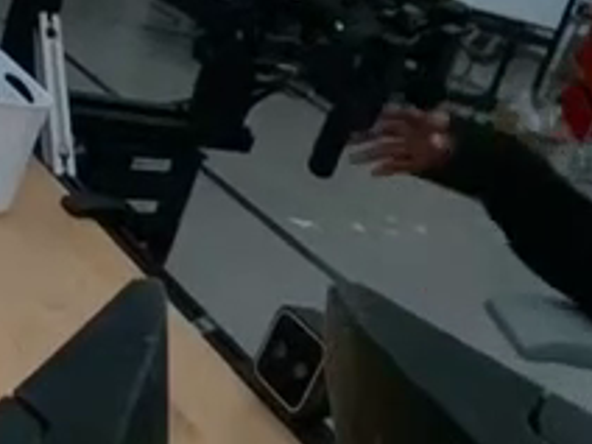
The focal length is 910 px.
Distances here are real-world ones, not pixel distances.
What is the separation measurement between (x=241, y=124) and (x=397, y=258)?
2477mm

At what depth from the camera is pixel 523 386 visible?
0.264ft

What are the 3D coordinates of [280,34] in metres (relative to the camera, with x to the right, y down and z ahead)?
(-0.017, -0.184, 0.888)

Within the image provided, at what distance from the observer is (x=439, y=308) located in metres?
3.088

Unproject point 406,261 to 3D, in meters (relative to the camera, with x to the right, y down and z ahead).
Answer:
(0.387, 0.137, 3.390)

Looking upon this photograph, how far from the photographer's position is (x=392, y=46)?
80.0cm

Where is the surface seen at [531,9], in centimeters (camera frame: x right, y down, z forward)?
(105.0, -96.5, 422.6)

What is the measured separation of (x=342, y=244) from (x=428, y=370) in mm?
3282

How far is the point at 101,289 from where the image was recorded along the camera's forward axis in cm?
56.6

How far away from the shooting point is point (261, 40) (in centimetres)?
90.2

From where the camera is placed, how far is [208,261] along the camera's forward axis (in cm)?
290.8

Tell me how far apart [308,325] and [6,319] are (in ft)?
0.543

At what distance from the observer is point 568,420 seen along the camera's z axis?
0.075 meters

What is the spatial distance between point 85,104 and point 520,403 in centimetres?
82.5

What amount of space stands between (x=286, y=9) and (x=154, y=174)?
0.206 metres

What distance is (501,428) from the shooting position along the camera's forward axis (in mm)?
73

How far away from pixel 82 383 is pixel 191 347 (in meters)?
0.468

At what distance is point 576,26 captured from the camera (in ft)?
14.099
